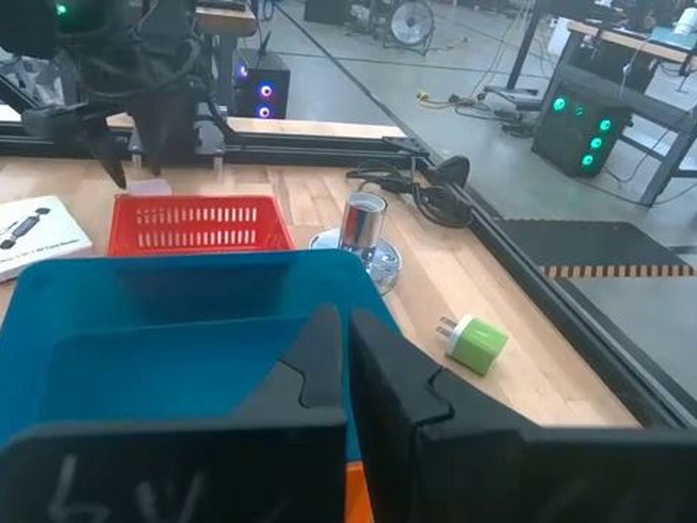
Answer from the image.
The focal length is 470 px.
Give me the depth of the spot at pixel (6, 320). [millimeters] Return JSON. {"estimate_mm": 269}
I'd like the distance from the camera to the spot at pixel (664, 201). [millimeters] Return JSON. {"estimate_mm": 3252}
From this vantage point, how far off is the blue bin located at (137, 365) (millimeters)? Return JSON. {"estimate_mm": 344}
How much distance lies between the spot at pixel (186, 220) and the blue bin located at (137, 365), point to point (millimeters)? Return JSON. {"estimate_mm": 164}
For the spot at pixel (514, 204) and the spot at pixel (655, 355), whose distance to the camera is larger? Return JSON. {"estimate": "spot at pixel (514, 204)"}
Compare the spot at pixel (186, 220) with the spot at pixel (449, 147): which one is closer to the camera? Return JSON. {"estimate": "spot at pixel (186, 220)"}
